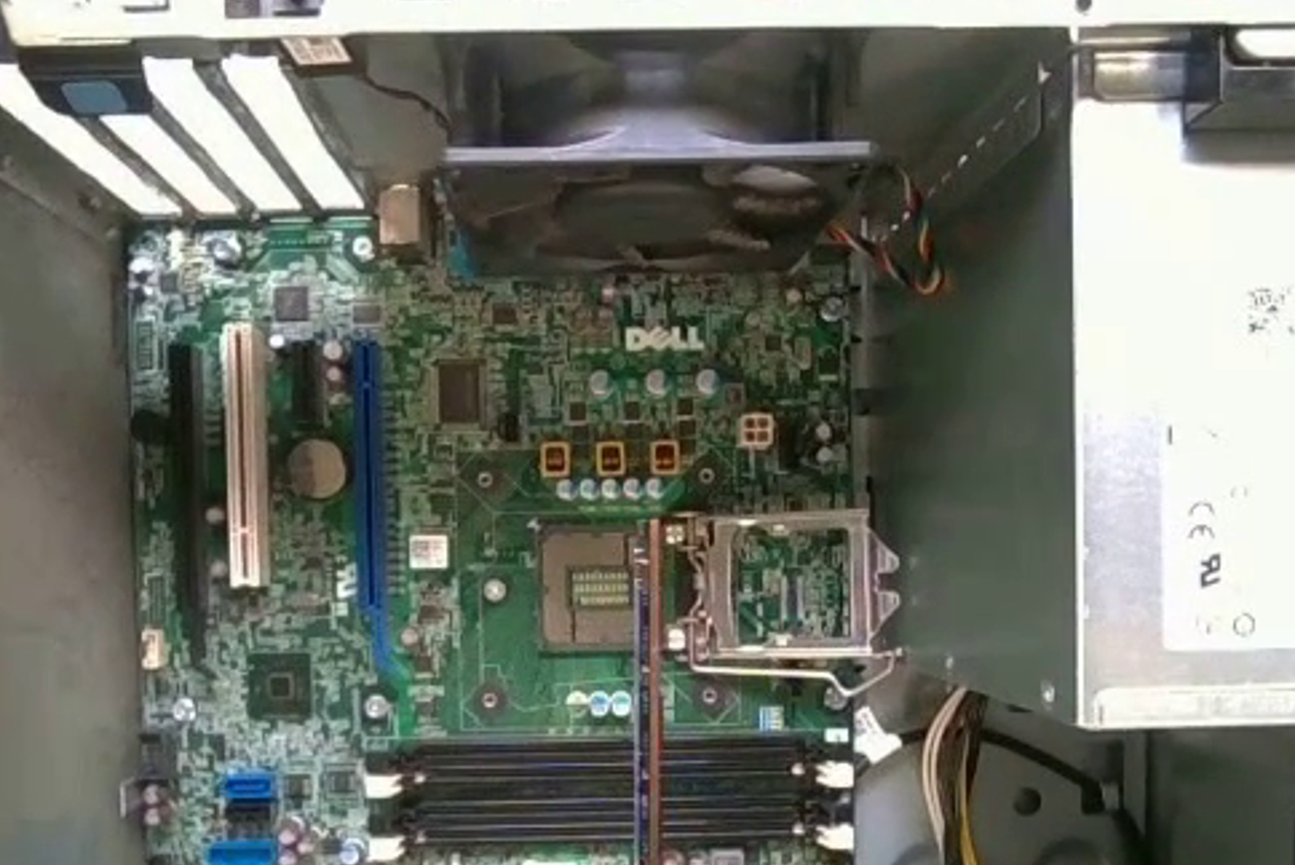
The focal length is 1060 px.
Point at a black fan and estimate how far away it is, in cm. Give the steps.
Location: (619, 153)
Edges: (447, 155), (873, 150)
Span in the image = √((873 − 447)² + (155 − 150)²) = 426 px
Actual span ≈ 8.6 cm
Depth = focal length × actual span ÷ span in the image = 1060 × 8.6 ÷ 426 = 21.4 cm
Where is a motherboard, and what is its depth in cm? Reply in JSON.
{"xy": [405, 464], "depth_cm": 36.0}
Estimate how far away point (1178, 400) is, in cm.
21.7
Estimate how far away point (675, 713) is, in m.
0.363
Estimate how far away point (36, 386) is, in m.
0.303
